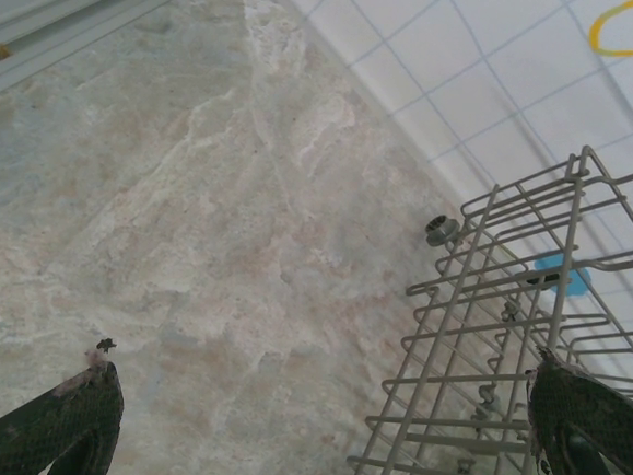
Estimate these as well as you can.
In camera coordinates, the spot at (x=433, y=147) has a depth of 51.6 cm.
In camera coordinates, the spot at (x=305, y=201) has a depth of 36.8 cm.
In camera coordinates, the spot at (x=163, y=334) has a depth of 26.6 cm.
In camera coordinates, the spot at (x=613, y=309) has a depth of 56.5 cm.
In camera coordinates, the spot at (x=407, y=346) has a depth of 38.9 cm.
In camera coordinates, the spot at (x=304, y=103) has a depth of 40.3 cm.
